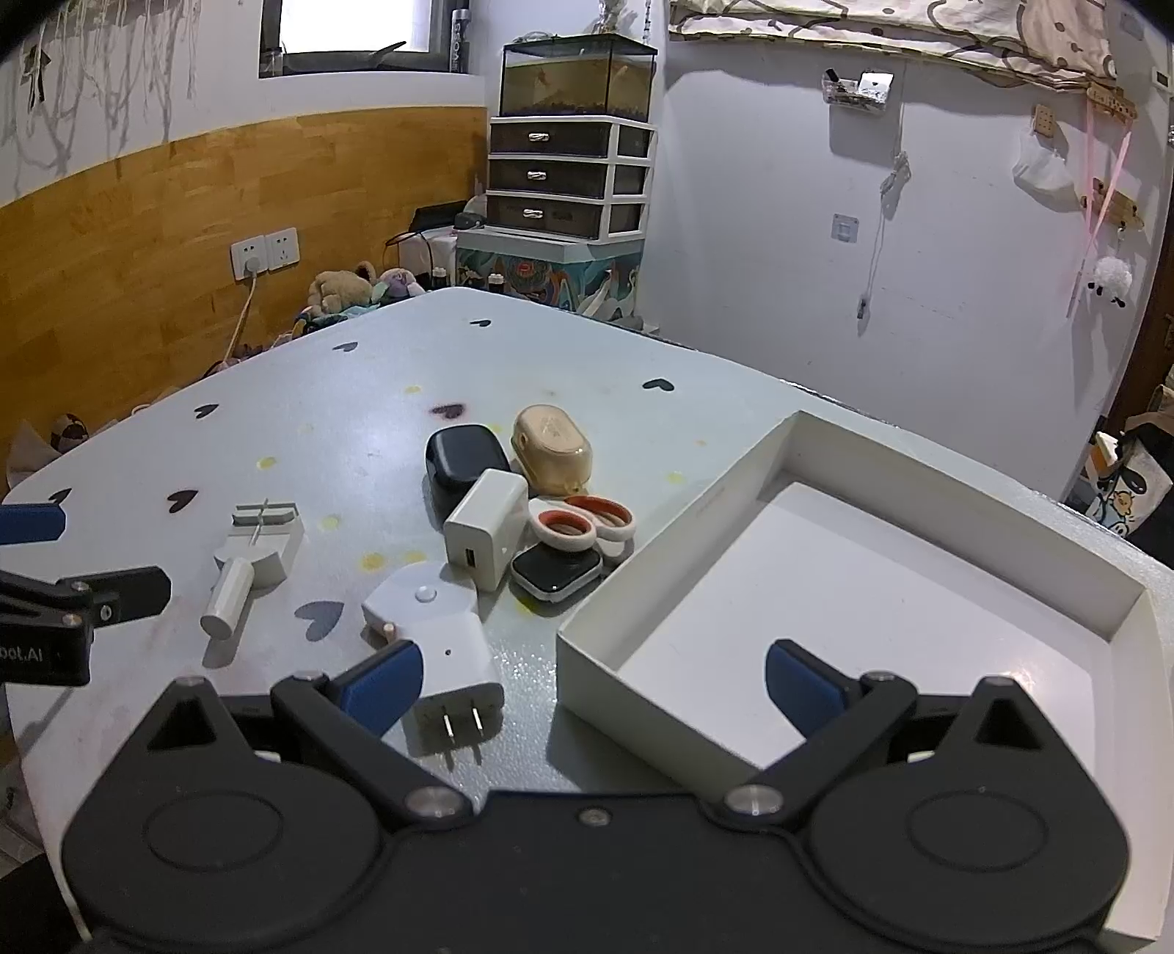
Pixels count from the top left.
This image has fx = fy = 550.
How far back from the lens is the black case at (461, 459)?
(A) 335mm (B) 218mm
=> (A) 335mm
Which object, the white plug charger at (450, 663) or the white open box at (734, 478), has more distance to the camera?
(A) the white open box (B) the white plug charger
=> (A) the white open box
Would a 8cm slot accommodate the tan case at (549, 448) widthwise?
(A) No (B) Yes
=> (B) Yes
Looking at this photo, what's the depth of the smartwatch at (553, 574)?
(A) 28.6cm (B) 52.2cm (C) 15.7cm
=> (A) 28.6cm
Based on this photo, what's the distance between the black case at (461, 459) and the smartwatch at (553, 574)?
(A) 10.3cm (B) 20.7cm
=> (A) 10.3cm
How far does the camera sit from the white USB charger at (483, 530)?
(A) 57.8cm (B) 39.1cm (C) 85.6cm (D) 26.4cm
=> (D) 26.4cm
